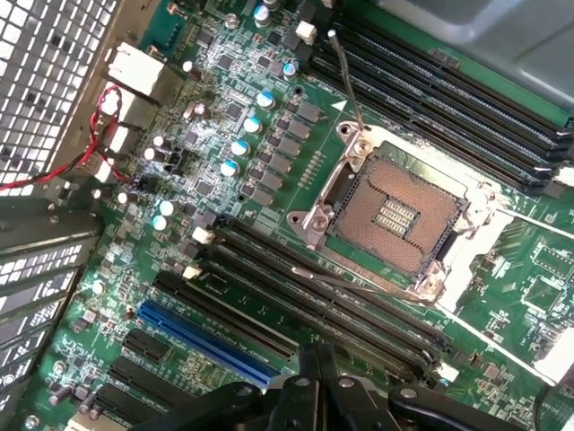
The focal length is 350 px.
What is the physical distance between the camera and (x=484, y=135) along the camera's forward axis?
18.2 cm

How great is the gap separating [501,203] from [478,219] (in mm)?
17

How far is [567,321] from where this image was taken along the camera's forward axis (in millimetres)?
194

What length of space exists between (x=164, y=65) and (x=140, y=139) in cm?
5.0

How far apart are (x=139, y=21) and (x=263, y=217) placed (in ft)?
0.386

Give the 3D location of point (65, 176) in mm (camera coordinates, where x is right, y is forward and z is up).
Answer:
(-114, 181, 22)

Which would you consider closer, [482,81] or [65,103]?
[65,103]

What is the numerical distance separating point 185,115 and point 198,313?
11.4 centimetres

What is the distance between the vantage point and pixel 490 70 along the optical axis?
0.183 metres

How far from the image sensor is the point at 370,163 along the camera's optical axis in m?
0.191

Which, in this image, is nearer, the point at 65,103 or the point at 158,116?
the point at 65,103

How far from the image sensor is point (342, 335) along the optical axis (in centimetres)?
20.4

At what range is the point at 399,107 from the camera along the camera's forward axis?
0.188 metres

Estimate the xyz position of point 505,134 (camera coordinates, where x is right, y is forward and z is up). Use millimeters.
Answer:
(114, 182, 44)

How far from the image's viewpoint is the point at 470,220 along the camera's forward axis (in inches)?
7.39

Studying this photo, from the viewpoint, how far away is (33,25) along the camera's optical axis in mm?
127

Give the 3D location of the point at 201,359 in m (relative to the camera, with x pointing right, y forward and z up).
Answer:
(-0.051, 0.212, -0.084)

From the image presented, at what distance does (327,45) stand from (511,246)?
148mm

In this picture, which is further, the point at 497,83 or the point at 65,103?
the point at 497,83

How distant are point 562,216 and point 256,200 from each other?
0.166 metres

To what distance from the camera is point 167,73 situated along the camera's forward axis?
17.4 cm
